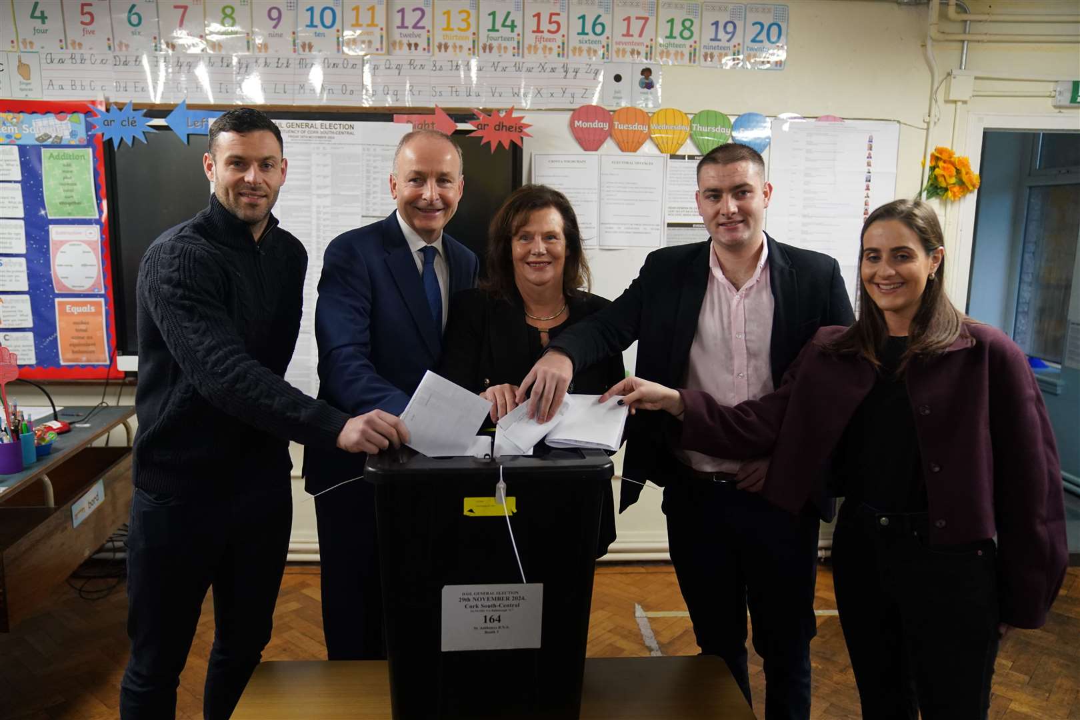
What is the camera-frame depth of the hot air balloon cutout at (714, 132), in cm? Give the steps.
Edge pixels: (702, 110), (702, 155)
Physical size parallel to the image plane ≈ 18.8 cm
Size in the image = 155 − 110 = 45 px
Focal length ≈ 710 px
Distance = focal length × physical size ÷ size in the image = 710 × 18.8 ÷ 45 = 296.6 cm
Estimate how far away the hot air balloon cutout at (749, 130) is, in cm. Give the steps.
Edge pixels: (757, 112), (757, 152)
Physical size parallel to the image plane ≈ 16.5 cm
Size in the image = 152 − 112 = 40 px
Distance = focal length × physical size ÷ size in the image = 710 × 16.5 ÷ 40 = 292.9 cm
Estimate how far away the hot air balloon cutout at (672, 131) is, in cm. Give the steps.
Edge pixels: (668, 107), (668, 155)
Physical size parallel to the image plane ≈ 19.8 cm
Size in the image = 155 − 107 = 48 px
Distance = focal length × physical size ÷ size in the image = 710 × 19.8 ÷ 48 = 292.9 cm
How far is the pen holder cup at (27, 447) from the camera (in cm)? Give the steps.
Edge pixels: (26, 433), (30, 466)
Physical size parallel to the image plane ≈ 9.8 cm
Size in the image = √((30 − 26)² + (466 − 433)²) = 33 px
Distance = focal length × physical size ÷ size in the image = 710 × 9.8 ÷ 33 = 210.8 cm
